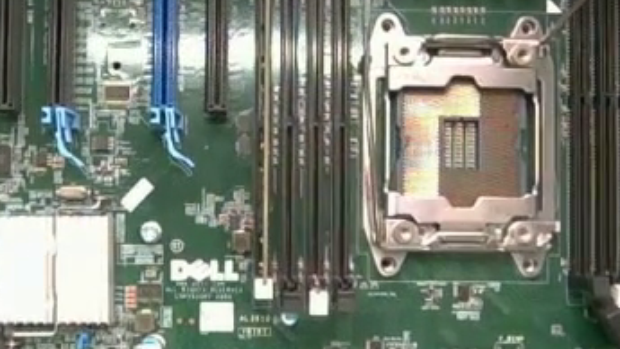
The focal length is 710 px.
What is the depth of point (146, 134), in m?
0.280
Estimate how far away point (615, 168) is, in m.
0.279
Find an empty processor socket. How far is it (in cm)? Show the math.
Location: (459, 139)
Edges: (460, 36), (460, 250)
Span in the image = 250 - 36 = 214 px
Real span ~ 8.4 cm
Distance = focal length * real span / span in the image = 710 * 8.4 / 214 = 27.9 cm
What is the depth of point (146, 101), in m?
0.281
